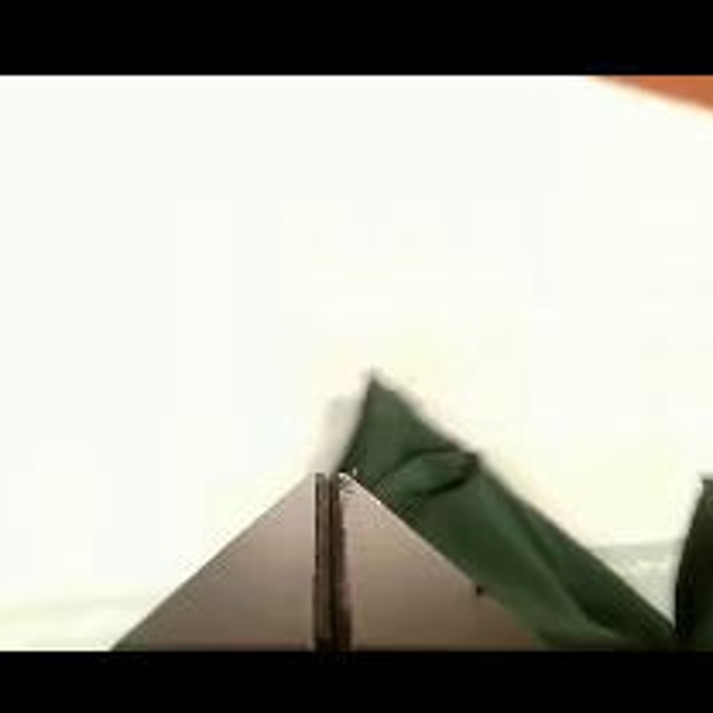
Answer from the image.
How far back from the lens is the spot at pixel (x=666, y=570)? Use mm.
Close to 642 mm.
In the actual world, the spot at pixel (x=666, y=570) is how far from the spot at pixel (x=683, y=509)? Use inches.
Looks like 2.1 in.
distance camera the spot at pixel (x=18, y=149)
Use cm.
Approximately 43.4 cm.
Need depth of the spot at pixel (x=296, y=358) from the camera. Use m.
0.504 m from the camera.
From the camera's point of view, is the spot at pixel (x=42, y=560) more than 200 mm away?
Yes
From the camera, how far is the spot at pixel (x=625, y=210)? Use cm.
That's 68.3 cm.
